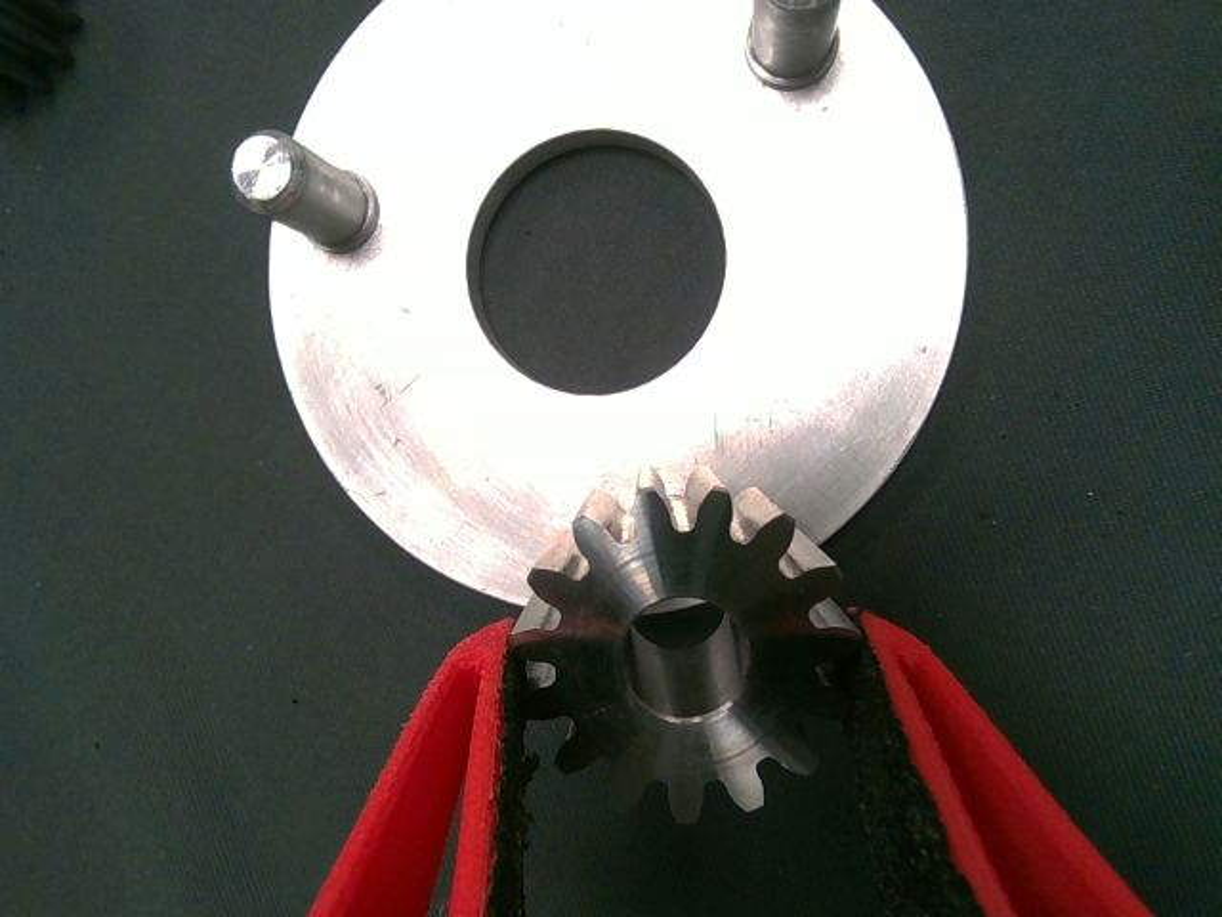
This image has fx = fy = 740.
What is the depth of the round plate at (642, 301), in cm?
14.0
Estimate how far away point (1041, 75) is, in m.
0.132
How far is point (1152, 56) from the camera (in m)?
0.130
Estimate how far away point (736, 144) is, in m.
0.133
